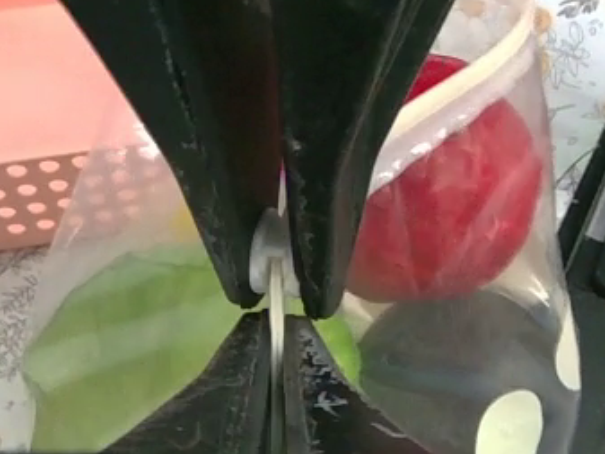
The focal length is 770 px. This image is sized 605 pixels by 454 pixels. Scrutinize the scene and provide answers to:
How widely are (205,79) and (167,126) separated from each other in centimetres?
1.0

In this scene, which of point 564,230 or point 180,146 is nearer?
point 180,146

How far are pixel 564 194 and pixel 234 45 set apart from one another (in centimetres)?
35.6

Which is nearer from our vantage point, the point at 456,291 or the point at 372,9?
the point at 372,9

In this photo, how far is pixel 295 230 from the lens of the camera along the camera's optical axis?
0.125m

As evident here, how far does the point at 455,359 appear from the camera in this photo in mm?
192

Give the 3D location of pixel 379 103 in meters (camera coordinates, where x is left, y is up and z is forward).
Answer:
(-0.011, 0.018, 0.110)

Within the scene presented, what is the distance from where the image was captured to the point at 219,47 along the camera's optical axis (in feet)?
0.335

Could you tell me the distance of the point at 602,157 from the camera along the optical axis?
441 millimetres

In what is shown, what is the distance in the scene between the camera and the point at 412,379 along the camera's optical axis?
0.188 meters

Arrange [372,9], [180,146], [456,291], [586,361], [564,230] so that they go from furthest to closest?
[564,230]
[586,361]
[456,291]
[180,146]
[372,9]

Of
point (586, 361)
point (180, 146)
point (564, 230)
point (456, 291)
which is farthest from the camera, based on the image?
point (564, 230)

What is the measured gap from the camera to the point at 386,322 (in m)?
0.186

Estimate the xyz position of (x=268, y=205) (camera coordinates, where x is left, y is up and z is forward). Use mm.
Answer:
(6, 4, 134)

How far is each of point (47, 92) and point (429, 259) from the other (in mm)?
349

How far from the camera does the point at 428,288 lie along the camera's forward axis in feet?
0.612

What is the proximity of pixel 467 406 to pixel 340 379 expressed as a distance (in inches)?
3.91

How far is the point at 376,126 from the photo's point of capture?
0.114 meters

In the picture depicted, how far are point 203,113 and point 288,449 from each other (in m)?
0.047

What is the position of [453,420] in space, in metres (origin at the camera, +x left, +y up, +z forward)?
(-0.038, -0.048, 0.193)

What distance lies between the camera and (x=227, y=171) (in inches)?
4.60
